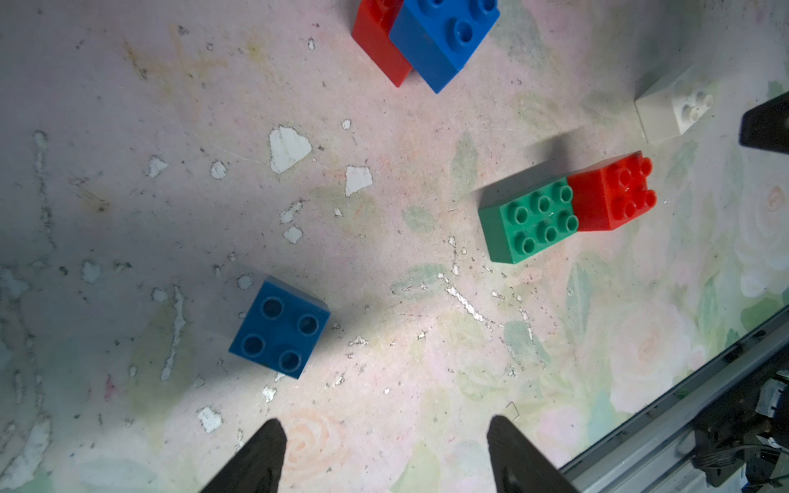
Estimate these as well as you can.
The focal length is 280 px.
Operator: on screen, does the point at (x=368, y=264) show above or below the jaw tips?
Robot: above
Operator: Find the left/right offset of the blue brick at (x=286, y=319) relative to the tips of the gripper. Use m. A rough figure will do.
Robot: left by 0.04 meters
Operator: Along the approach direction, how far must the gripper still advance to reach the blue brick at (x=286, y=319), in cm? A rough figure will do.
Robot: 3 centimeters
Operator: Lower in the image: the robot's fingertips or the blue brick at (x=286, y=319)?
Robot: the robot's fingertips
